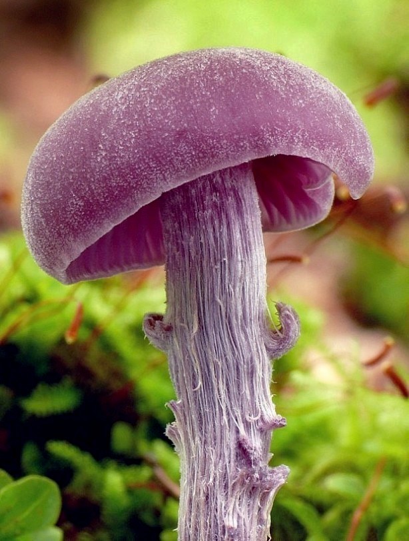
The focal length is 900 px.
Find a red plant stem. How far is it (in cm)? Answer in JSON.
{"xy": [74, 324], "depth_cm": 7.3}
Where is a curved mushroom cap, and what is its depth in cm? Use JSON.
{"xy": [184, 146], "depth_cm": 5.4}
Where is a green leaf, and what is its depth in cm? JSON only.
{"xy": [52, 399], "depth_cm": 7.9}
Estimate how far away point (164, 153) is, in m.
0.055
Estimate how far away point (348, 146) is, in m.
0.058
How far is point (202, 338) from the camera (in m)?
0.062
